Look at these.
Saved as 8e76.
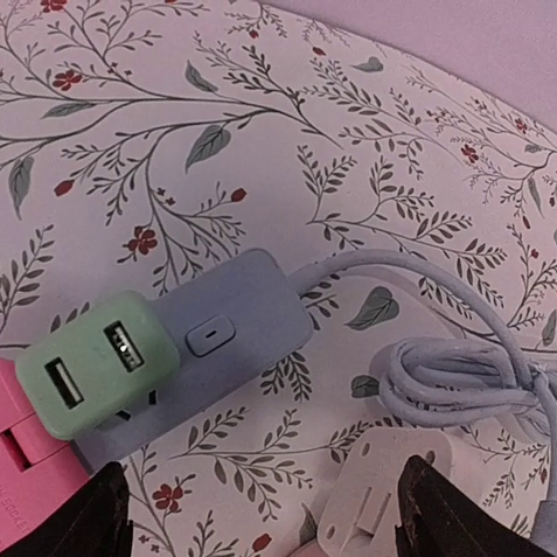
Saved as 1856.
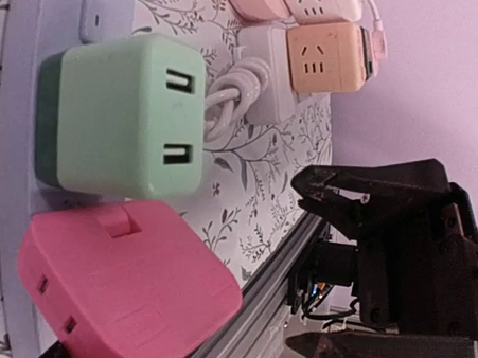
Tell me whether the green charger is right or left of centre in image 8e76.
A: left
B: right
A

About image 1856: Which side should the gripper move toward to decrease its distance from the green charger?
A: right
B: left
B

